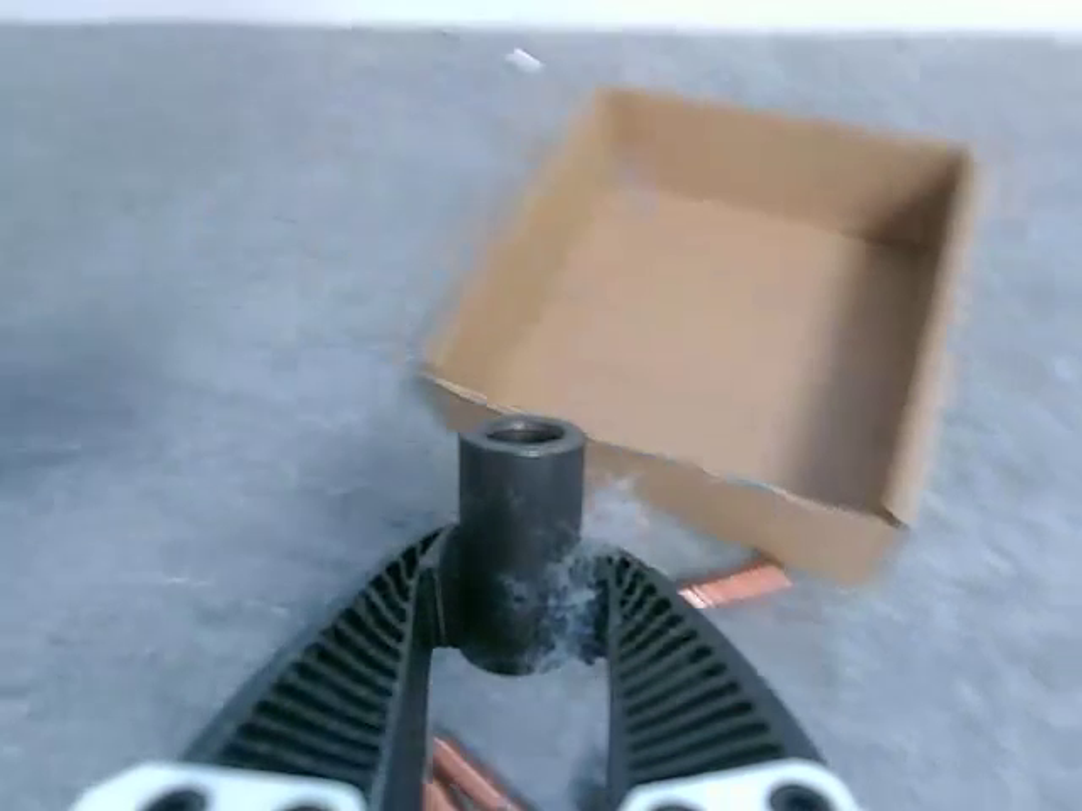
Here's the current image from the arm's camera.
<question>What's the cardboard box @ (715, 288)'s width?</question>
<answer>15.4 cm</answer>
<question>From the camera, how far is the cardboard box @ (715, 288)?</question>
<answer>Close to 31.5 cm.</answer>
